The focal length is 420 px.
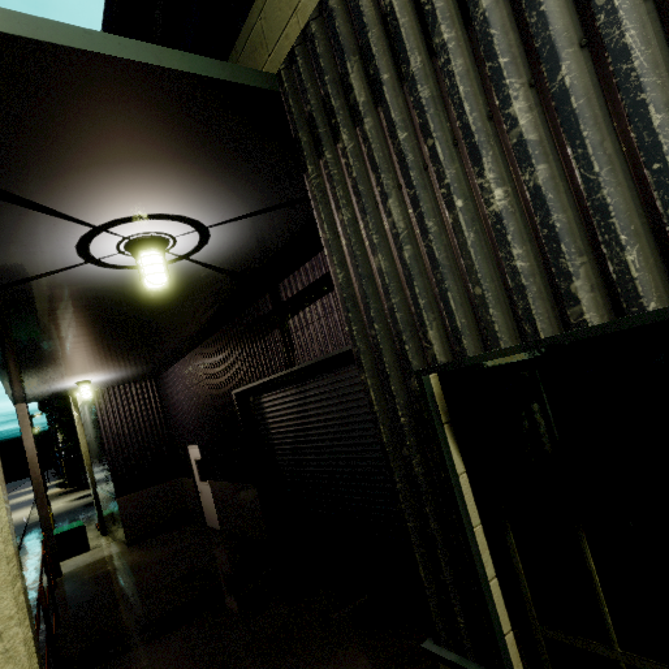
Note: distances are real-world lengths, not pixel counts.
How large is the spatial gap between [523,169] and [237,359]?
24.3 feet

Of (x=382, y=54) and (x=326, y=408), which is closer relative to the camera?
(x=382, y=54)

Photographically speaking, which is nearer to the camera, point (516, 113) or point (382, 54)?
point (516, 113)

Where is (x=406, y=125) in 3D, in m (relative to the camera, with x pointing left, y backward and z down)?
(-0.31, -1.95, -0.92)

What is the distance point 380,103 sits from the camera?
2.05m

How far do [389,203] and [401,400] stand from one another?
3.22 ft

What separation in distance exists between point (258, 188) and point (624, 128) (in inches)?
112

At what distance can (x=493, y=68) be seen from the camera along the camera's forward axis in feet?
5.32

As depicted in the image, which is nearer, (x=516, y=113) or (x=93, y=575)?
(x=516, y=113)

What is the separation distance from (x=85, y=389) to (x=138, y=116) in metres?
9.82

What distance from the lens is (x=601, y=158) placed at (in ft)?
4.57

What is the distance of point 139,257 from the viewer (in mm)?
3896

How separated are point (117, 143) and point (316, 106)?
128cm

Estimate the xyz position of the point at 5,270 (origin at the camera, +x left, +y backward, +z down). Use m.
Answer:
(3.04, -3.70, -0.59)

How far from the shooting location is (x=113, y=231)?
142 inches

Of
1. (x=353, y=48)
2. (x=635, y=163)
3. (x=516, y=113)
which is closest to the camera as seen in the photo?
(x=635, y=163)

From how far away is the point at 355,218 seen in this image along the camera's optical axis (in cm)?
227

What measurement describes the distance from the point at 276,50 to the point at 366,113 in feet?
3.12

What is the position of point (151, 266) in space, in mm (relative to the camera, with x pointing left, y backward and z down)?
(1761, -3936, -645)

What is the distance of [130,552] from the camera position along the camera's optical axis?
1116 cm

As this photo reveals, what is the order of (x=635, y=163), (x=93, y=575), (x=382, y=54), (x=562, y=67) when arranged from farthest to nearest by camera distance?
(x=93, y=575) > (x=382, y=54) > (x=562, y=67) > (x=635, y=163)

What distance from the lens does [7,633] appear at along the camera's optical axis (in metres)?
1.28

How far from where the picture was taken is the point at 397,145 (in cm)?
200
